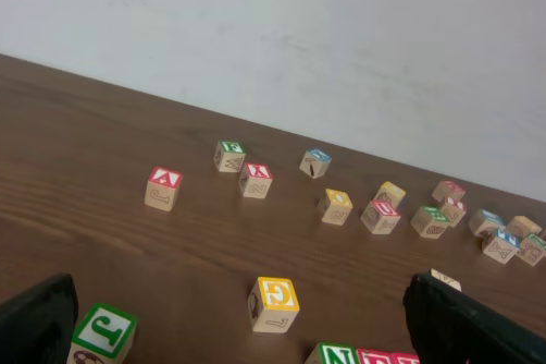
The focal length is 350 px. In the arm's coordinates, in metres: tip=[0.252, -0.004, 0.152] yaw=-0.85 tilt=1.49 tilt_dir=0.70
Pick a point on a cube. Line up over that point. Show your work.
Cube: pixel (273, 303)
Going straight down, the gripper lands: below the picture
Offset right in the picture: about 0.071 m
Offset up in the picture: about 0.116 m
Picture right, in the arm's axes = (cos(yaw), sin(yaw)) = (cos(-0.85), sin(-0.85)) = (0.660, -0.751)
Picture up, in the arm's axes = (-sin(yaw), cos(yaw)) = (0.751, 0.660)
Move = offset right * picture right + offset up * picture up = 0.071 * (0.660, -0.751) + 0.116 * (0.751, 0.660) = (0.134, 0.023) m
New position = tip + move = (0.252, -0.004) + (0.134, 0.023) = (0.386, 0.019) m
Length of the move = sqrt(0.134^2 + 0.023^2) = 0.136 m
Lined up before moving (within 0.02 m)? 0.136 >= 0.02, so no
